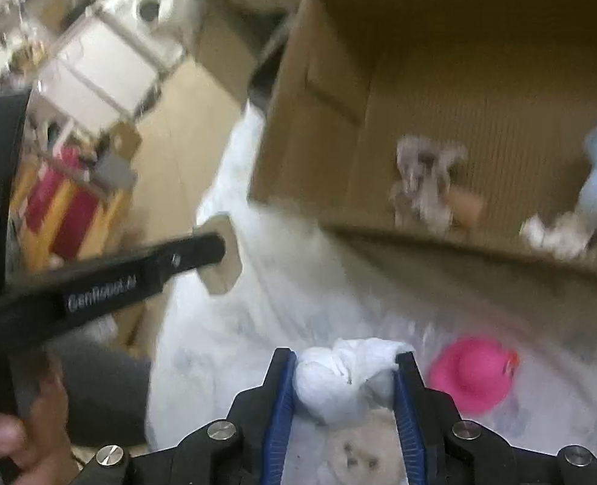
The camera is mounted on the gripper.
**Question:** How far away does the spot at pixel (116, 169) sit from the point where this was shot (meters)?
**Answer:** 1.73

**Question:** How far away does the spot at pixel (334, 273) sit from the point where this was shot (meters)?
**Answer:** 0.28

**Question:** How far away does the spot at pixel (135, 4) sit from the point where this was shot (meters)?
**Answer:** 2.30

